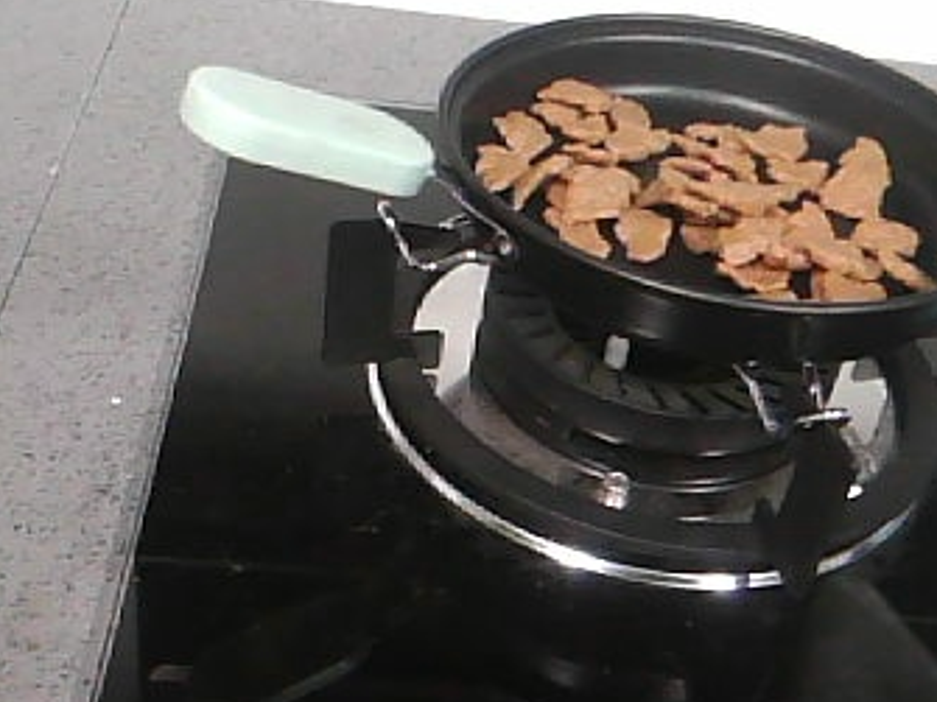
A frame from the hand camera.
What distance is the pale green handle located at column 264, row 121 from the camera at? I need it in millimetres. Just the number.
311
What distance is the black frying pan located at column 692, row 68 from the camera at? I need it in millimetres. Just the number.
453
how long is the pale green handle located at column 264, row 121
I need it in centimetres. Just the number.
6.2
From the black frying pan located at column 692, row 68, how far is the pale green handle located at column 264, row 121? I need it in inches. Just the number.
7.7
